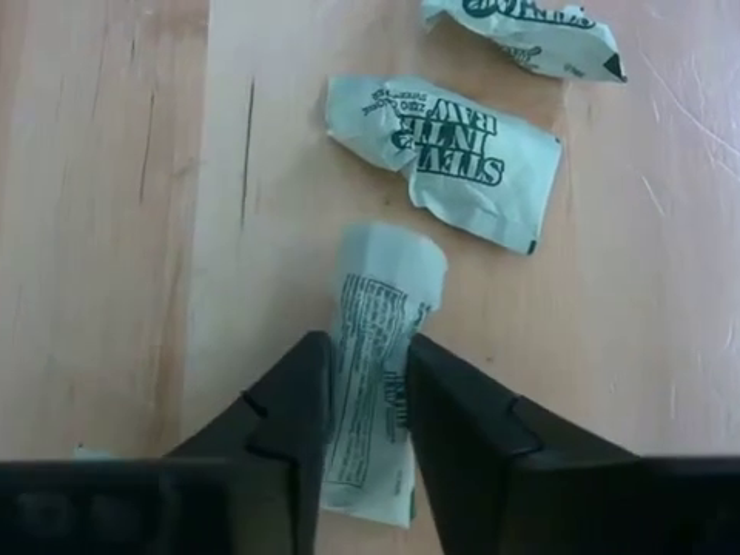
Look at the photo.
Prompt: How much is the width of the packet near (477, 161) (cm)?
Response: 3 cm

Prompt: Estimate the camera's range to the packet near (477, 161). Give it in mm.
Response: 114 mm

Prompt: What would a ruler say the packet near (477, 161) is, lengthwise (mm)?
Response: 55 mm

